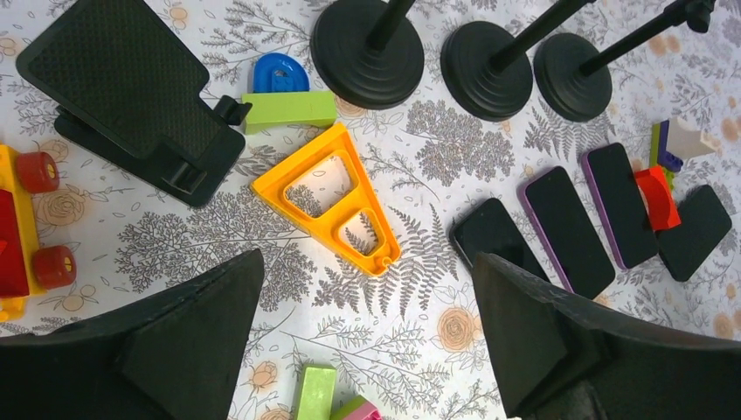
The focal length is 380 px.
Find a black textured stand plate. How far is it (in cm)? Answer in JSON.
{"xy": [122, 83], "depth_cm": 19.2}
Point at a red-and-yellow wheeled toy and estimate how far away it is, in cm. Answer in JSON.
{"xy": [22, 219], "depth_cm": 23.1}
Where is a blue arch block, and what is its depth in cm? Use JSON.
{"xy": [280, 72], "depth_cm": 31.6}
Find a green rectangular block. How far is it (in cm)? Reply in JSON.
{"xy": [288, 109], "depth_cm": 30.2}
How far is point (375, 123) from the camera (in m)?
0.36
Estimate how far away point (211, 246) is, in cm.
28.8
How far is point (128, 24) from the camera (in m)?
0.19
